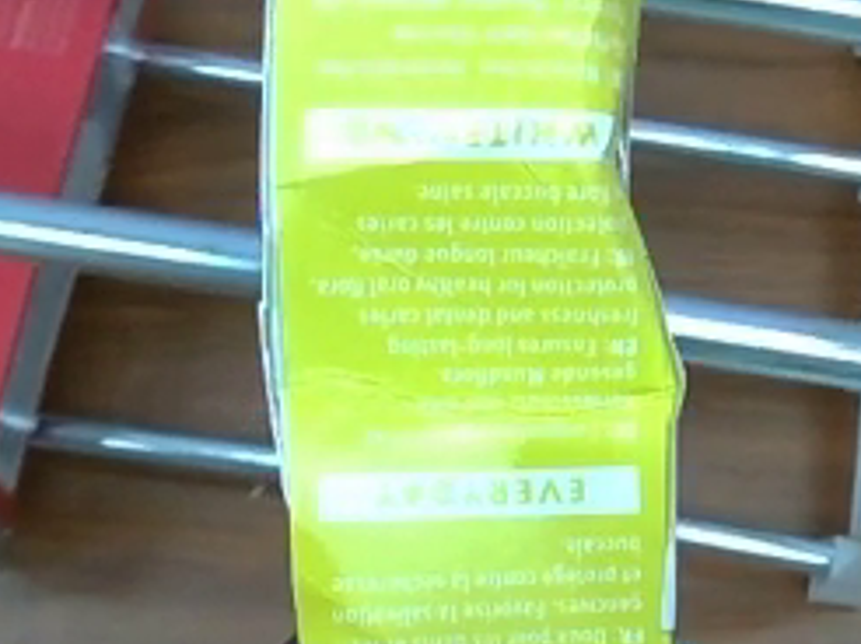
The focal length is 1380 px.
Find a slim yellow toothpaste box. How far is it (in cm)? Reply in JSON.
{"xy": [474, 383], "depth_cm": 11.6}
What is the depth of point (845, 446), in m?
0.41
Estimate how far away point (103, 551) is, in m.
0.39
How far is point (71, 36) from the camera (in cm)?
33.4
